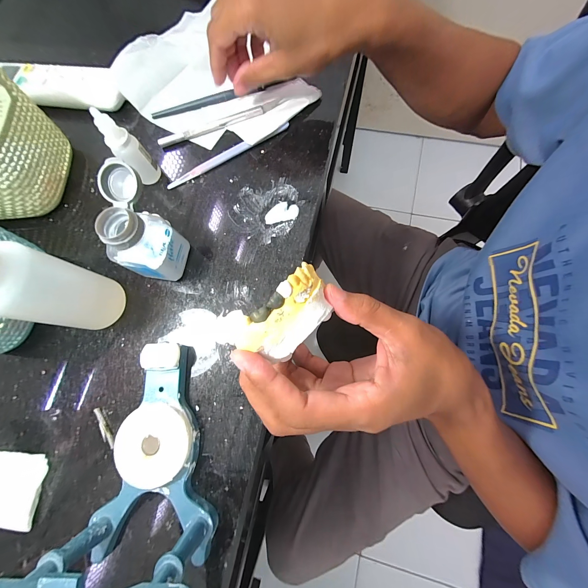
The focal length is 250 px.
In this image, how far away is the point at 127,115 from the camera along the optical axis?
0.290m

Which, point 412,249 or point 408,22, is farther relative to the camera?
point 412,249

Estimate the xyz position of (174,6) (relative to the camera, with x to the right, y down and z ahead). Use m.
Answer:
(-0.193, -0.467, 0.413)

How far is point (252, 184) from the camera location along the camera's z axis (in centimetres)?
25.5

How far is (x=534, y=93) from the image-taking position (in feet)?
0.788

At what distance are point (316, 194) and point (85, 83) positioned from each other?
0.280 m

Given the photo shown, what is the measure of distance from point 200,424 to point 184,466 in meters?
0.029

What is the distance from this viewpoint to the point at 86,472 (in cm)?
20.3

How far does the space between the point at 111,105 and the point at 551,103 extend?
43.5cm

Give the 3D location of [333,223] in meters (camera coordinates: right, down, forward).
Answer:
(0.083, -0.146, 0.530)

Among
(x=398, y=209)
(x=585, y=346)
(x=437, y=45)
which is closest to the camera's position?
(x=585, y=346)

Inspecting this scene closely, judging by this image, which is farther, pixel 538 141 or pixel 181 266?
pixel 538 141

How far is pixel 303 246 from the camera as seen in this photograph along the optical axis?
235mm

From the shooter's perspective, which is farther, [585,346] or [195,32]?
[195,32]

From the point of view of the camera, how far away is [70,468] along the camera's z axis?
0.671 ft

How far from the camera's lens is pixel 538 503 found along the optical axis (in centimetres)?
20.7

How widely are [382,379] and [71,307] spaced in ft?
0.745

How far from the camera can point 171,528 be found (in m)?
0.188

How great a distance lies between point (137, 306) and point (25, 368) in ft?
0.358

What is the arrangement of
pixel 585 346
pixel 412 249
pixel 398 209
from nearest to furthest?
1. pixel 585 346
2. pixel 412 249
3. pixel 398 209

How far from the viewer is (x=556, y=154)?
8.98 inches

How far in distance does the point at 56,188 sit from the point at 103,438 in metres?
0.245

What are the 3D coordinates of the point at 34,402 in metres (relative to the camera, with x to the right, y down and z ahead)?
(-0.223, 0.094, 0.219)
